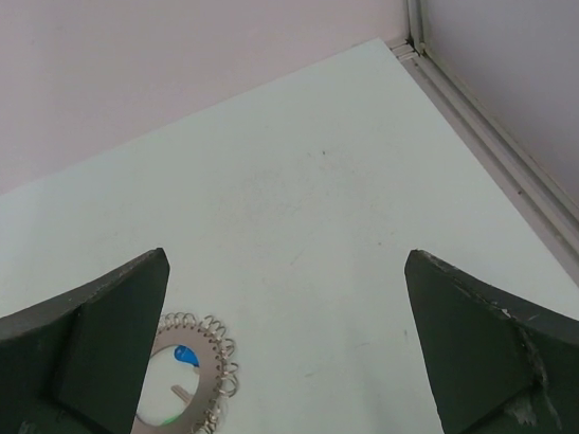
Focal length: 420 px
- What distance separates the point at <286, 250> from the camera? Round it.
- 51 centimeters
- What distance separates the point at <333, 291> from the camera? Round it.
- 46 centimeters
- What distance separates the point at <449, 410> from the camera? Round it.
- 11 centimeters
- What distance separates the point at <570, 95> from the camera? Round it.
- 41 centimeters
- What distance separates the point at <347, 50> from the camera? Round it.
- 72 centimeters
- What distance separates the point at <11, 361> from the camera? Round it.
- 7 centimeters
